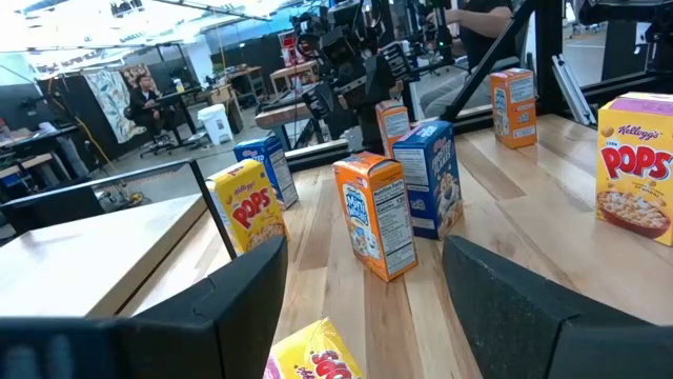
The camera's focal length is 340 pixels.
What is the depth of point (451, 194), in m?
0.414
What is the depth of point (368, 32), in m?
0.598
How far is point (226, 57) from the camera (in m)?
4.408
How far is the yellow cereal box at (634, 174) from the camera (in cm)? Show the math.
True size ≈ 13.2 cm
Opposite edges: (634, 93), (634, 231)
Size in the image = 231 - 93 = 138 px
Depth = focal length * true size / size in the image = 340 * 13.2 / 138 = 32.5 cm
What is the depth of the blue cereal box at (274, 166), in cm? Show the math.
True size ≈ 11.1 cm
Opposite edges: (250, 141), (295, 188)
Size in the image = sqrt((295 - 250)^2 + (188 - 141)^2) = 65 px
Depth = focal length * true size / size in the image = 340 * 11.1 / 65 = 58.1 cm
